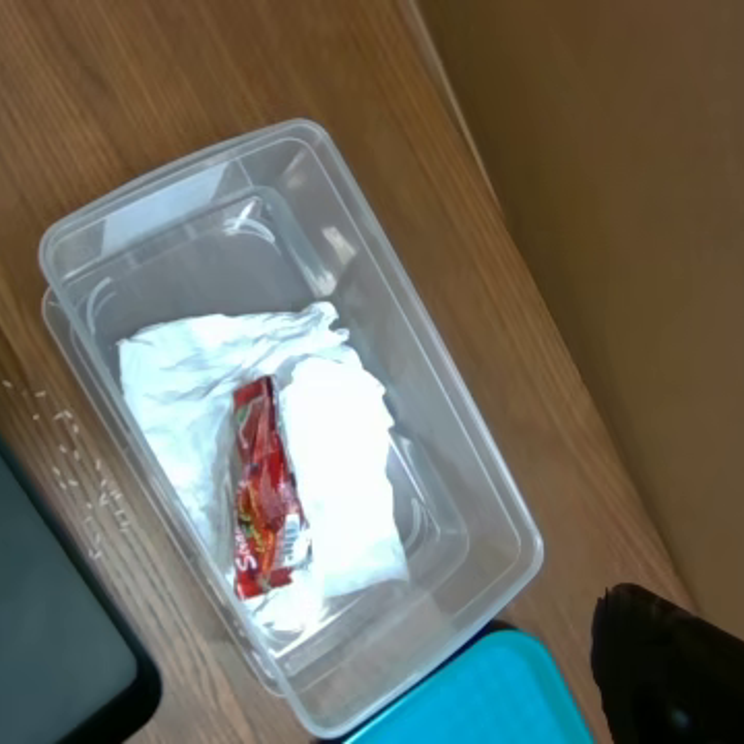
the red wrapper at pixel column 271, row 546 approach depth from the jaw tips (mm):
251
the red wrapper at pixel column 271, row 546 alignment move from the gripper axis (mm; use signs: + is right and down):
[-4, 203]
